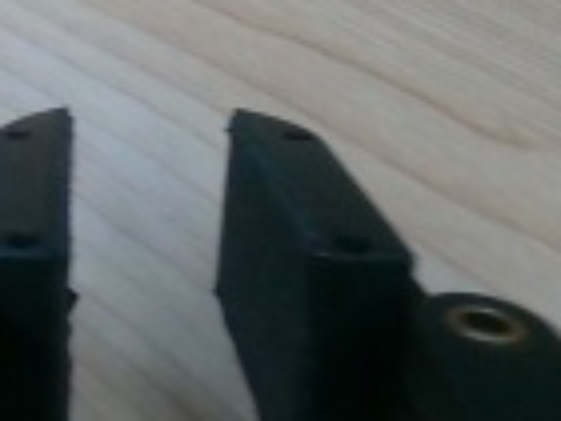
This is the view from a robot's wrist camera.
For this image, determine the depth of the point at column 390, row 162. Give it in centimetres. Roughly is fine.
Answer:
That's 16cm.
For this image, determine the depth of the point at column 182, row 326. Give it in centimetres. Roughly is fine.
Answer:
That's 14cm.
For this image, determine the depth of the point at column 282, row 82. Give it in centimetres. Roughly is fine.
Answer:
That's 16cm.
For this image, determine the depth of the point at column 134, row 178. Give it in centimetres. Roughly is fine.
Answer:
That's 15cm.
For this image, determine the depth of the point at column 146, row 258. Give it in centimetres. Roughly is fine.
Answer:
That's 14cm.
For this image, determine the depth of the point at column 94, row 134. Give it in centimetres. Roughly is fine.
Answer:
That's 15cm.
